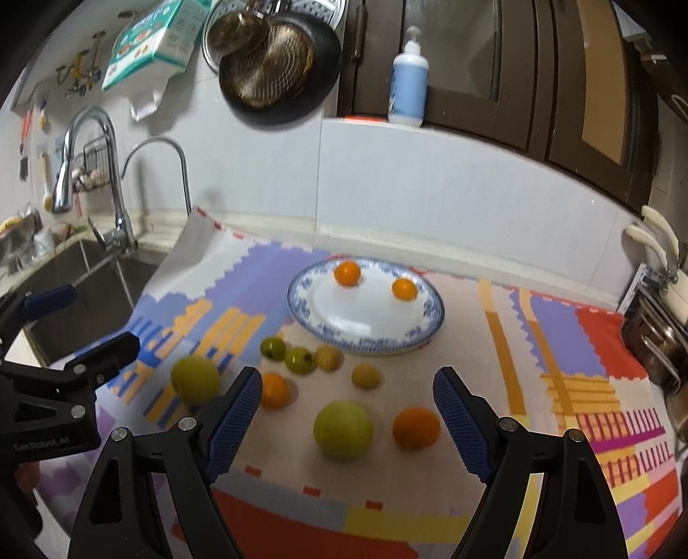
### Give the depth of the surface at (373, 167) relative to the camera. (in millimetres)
392 millimetres

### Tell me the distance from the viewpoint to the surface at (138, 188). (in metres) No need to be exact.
0.50 metres

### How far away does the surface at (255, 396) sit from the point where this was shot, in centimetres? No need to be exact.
10 centimetres

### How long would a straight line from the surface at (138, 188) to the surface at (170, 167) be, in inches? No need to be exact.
6 inches

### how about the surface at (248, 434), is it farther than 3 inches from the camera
yes

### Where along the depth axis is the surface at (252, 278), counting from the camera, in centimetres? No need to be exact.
40 centimetres

